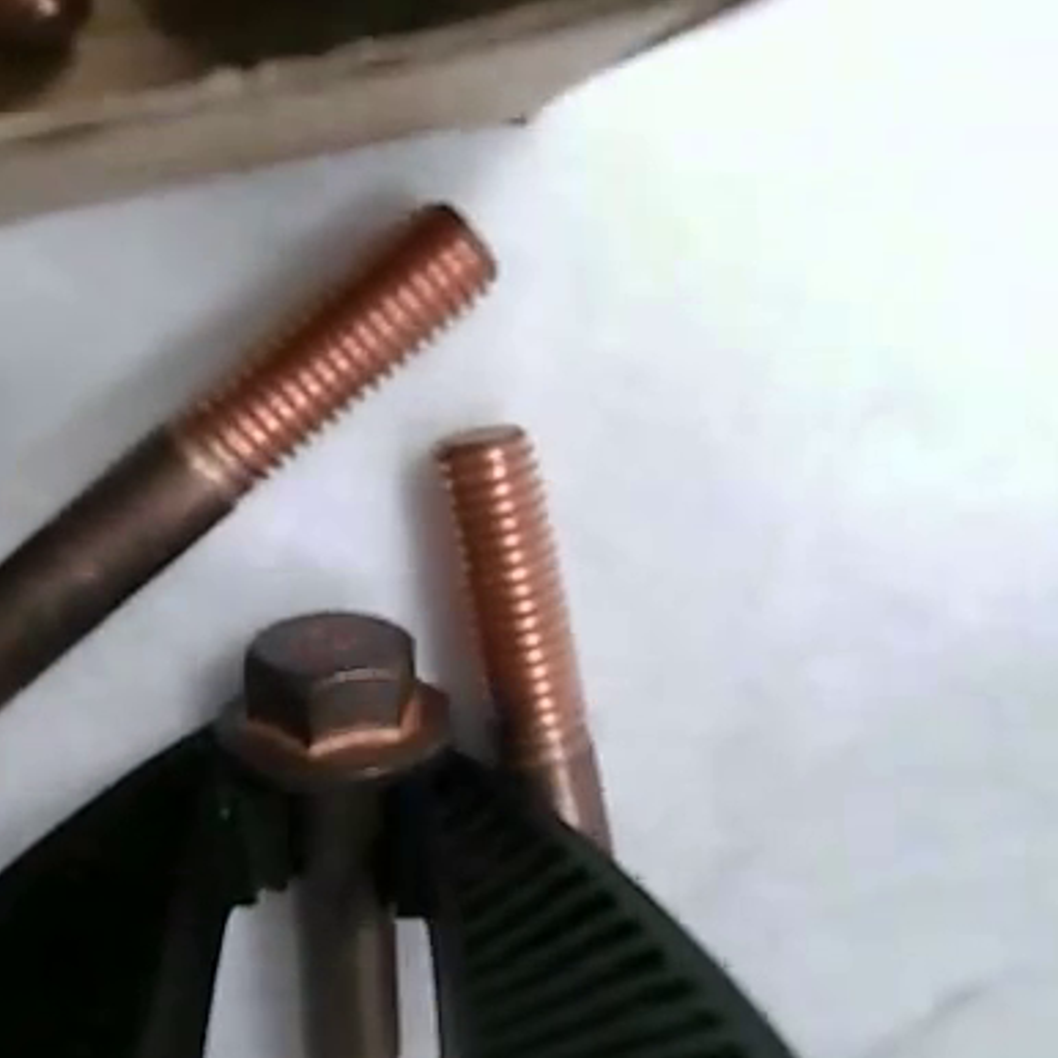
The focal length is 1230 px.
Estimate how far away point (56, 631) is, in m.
0.129
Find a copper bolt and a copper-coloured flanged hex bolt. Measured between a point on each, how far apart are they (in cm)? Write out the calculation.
Copper bolt: at (338, 722), depth ~ 12.1 cm
Copper-coloured flanged hex bolt: at (502, 530), depth ~ 12.8 cm
Gap in the image plane ~ 2.5 cm
Depth gap = 12.8 - 12.1 = 0.7 cm
Distance = sqrt(gap in the image plane**2 + depth gap**2) = sqrt(2.5**2 + 0.7**2) = 2.6 cm
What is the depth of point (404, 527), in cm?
13.4
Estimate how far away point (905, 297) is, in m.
0.128
